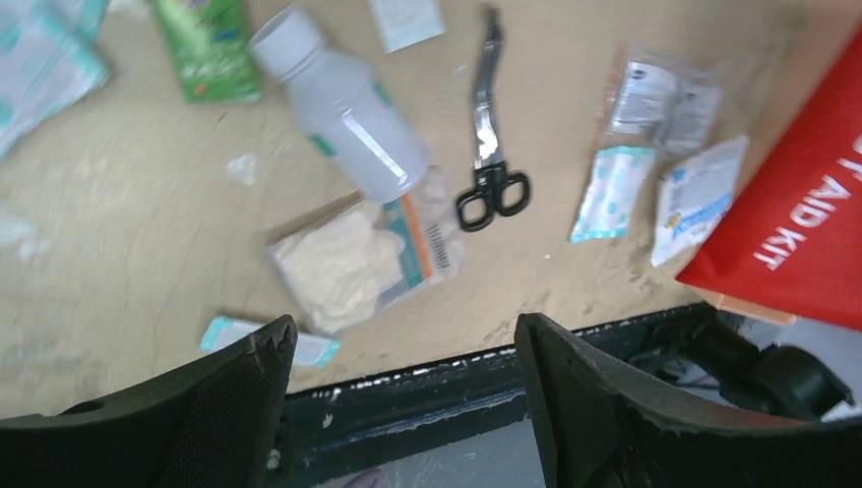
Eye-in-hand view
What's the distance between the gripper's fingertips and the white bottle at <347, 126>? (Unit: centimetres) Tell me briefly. My estimate: 10.7 cm.
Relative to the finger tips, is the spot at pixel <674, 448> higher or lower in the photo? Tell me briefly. In the photo, the spot at pixel <674, 448> appears lower than the finger tips.
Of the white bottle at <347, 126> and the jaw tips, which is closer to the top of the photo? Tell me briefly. The white bottle at <347, 126> is closer to the top edge than the jaw tips.
